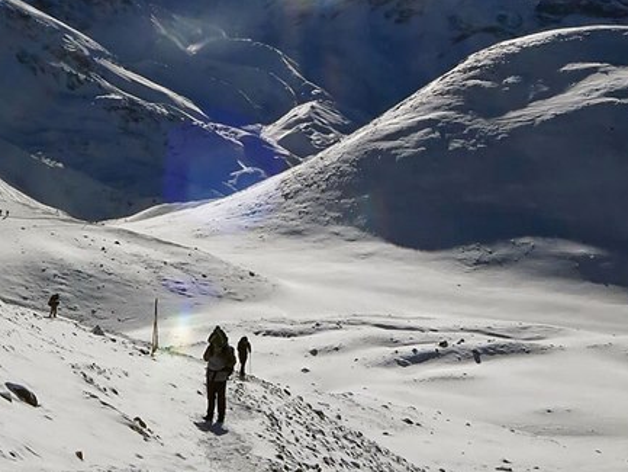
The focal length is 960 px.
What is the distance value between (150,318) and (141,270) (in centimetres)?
673

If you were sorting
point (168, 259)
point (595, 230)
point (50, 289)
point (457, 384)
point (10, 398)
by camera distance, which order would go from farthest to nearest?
point (595, 230), point (168, 259), point (50, 289), point (457, 384), point (10, 398)

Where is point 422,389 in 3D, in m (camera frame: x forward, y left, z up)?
(35.70, -3.99, -5.65)

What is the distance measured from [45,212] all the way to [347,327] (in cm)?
2810

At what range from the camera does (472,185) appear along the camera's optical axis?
251 feet

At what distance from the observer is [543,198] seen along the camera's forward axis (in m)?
73.2

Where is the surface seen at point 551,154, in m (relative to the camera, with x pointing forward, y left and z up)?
(78.06, -19.01, 6.50)

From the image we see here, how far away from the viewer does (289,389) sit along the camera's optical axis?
25.0 metres

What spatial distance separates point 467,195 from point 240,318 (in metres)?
33.6

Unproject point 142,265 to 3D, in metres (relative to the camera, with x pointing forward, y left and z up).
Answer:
(52.21, 9.32, -1.58)

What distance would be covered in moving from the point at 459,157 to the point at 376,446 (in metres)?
61.0

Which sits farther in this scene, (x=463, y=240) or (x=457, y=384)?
(x=463, y=240)

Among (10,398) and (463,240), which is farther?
(463,240)

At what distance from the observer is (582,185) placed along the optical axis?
74007mm

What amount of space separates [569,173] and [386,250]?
1725cm

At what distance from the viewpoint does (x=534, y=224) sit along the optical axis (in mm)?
69384

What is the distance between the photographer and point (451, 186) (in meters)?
76.7

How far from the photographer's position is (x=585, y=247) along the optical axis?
6550cm

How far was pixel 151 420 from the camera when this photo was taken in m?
14.4

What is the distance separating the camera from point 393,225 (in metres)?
72.0

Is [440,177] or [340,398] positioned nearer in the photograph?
[340,398]

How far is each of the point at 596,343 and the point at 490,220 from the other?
27.1 m

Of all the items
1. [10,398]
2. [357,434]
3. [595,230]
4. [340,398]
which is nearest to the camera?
[10,398]
